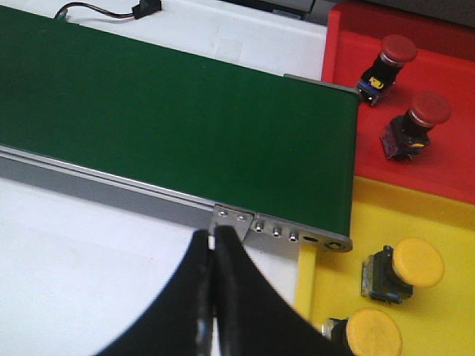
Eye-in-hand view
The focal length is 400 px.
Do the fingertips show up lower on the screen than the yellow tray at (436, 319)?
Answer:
No.
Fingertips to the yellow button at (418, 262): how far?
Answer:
About 24.8 centimeters.
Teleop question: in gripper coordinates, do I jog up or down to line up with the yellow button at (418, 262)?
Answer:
Down.
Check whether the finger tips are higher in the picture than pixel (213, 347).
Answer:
Yes.
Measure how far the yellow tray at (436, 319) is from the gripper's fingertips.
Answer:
About 33.2 centimeters.
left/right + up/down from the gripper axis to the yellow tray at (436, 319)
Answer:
Right 19.4 centimeters; down 19.4 centimeters.
